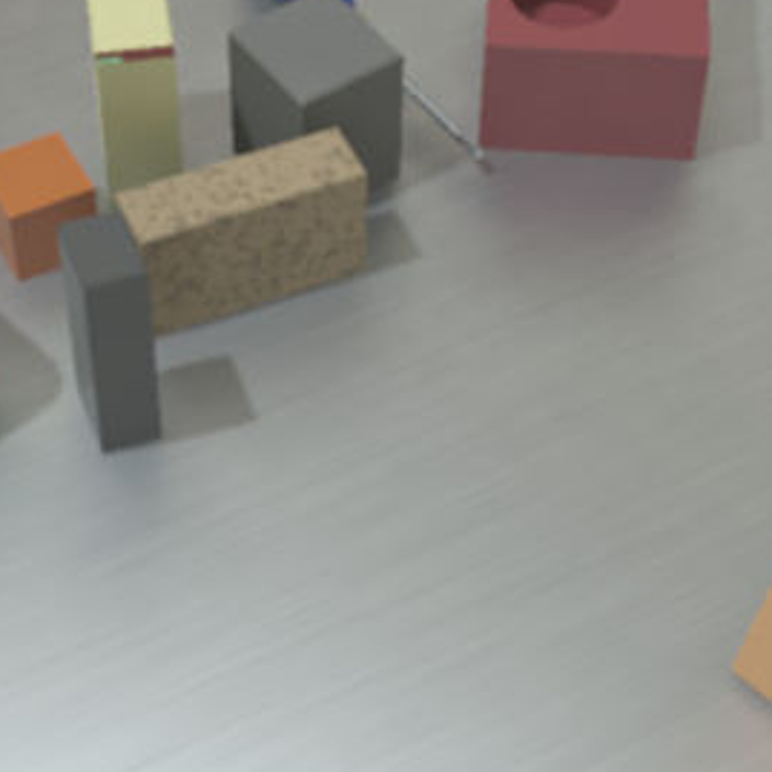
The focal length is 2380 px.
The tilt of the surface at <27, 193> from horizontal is 1 deg.
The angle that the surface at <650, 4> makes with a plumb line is 90 deg.
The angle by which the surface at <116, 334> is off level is 90 deg.
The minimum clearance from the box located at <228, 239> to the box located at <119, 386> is 1.4 cm.
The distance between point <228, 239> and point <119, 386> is 5.8 cm.
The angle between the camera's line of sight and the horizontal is 49 deg.
